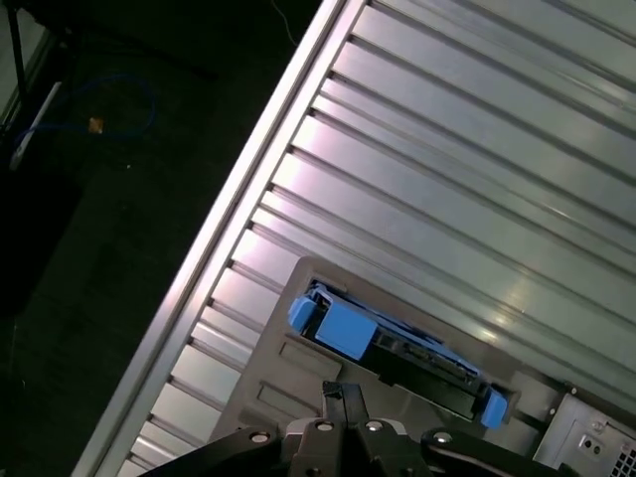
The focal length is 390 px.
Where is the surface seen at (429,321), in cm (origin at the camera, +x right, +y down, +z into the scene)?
(10.0, 7.0, 35.2)

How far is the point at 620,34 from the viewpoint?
359mm

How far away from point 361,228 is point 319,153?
0.079m

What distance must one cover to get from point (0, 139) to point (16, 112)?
8.5 centimetres

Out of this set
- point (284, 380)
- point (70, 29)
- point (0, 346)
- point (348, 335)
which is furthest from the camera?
point (0, 346)

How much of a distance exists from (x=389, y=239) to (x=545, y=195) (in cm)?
15.0

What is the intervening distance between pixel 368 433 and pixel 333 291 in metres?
0.209

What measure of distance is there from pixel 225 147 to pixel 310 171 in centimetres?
86.9

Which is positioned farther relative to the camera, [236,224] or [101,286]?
[101,286]

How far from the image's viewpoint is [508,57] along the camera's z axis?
0.362m

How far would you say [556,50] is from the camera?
36.1 centimetres

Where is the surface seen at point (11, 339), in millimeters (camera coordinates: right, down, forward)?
(-905, 283, 1145)

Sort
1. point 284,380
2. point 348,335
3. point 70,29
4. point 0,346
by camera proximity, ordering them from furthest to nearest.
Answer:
point 0,346, point 70,29, point 284,380, point 348,335

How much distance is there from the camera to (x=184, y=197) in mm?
1158

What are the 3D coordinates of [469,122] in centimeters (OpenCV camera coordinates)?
(14.0, -11.2, 36.2)

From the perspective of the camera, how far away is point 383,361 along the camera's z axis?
0.203 meters

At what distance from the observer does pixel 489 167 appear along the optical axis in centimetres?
36.1

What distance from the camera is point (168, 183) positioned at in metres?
1.162

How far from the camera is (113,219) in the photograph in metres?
1.160

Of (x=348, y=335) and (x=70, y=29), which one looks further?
(x=70, y=29)

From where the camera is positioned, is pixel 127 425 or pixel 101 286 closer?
pixel 127 425

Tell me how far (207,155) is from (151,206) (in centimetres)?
22.3

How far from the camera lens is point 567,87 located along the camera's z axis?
14.19 inches
